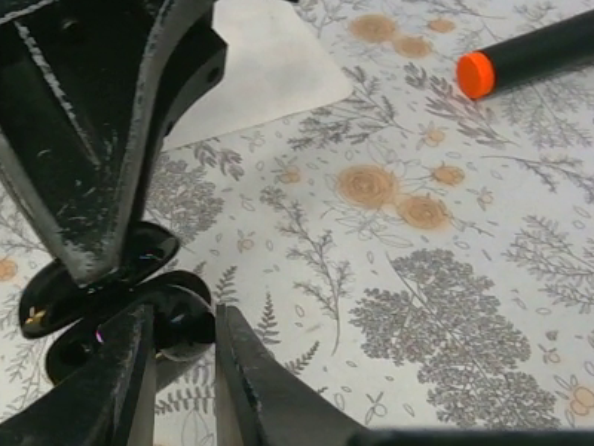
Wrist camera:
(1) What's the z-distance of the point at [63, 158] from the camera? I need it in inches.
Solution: I'd estimate 7.0 inches.
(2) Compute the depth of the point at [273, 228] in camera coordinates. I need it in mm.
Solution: Roughly 424 millimetres from the viewpoint.
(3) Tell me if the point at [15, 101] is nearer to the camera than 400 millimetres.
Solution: yes
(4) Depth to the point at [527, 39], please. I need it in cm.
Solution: 50.3 centimetres or so.
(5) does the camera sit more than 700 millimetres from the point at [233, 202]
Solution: no
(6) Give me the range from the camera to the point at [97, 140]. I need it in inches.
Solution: Looks like 7.2 inches.
